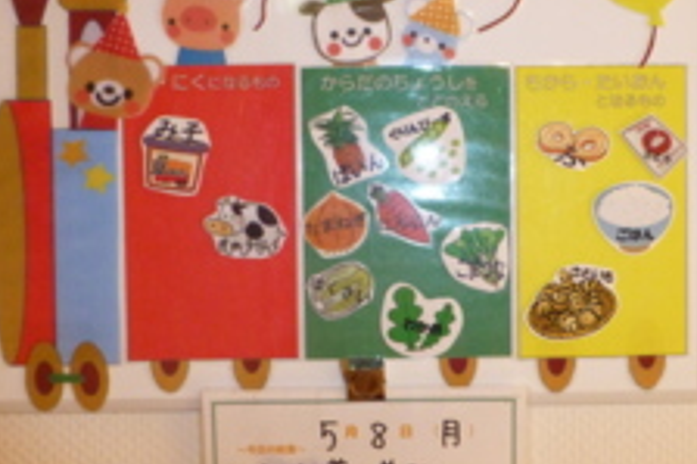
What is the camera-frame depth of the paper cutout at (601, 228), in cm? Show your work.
Opposite edges: (601, 66), (601, 355)
Real span parallel to the image plane ≈ 27.7 cm
Apparent span = 355 - 66 = 289 px
Focal length ≈ 790 px
Distance from the camera = focal length * real span / apparent span = 790 * 27.7 / 289 = 75.7 cm
